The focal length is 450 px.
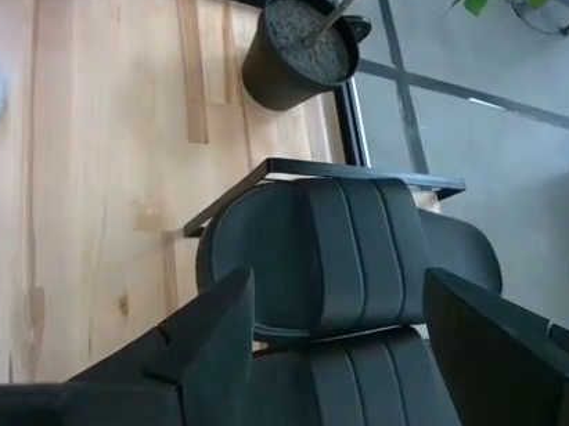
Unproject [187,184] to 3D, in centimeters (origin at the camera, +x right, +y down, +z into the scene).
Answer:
(-9.8, -2.9, 46.5)

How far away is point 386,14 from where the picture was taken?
2223 mm

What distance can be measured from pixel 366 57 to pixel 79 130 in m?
1.817

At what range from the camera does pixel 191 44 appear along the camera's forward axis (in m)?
0.516

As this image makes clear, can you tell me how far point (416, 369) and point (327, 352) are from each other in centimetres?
5.6

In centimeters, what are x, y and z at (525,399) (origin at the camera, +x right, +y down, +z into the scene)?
(3.6, 2.8, 6.6)

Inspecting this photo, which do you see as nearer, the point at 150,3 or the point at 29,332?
the point at 29,332

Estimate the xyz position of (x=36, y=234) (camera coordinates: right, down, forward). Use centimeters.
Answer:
(-20.6, 1.8, 38.5)

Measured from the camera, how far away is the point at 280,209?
0.293 meters

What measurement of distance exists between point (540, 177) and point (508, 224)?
50.3cm

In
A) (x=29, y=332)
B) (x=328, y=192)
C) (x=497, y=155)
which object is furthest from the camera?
(x=497, y=155)

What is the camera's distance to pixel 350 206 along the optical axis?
11.27 inches

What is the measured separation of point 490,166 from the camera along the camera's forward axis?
2276 mm

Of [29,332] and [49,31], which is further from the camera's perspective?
[49,31]

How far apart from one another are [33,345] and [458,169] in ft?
6.811

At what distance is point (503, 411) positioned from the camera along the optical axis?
0.072 metres

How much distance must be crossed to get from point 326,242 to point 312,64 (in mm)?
279

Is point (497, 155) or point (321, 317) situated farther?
point (497, 155)

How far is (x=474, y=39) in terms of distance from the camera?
2567 millimetres

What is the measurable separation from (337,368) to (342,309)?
34mm

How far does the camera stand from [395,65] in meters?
2.125

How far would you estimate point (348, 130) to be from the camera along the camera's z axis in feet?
1.923

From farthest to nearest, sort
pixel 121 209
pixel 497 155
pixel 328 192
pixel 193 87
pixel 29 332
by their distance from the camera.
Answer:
pixel 497 155 > pixel 193 87 > pixel 121 209 > pixel 29 332 > pixel 328 192
